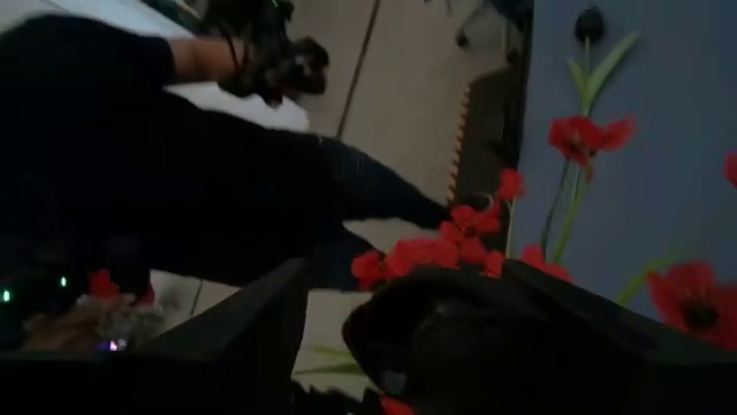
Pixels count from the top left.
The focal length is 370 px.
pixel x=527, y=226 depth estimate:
19.5 inches
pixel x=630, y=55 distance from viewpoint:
18.5 inches
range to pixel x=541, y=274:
3.6 inches
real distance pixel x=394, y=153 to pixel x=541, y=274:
80.7 inches
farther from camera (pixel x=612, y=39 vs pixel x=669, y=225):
pixel x=612, y=39
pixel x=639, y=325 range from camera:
2.6 inches
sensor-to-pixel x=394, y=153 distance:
83.1 inches
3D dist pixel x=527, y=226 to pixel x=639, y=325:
18.1 inches
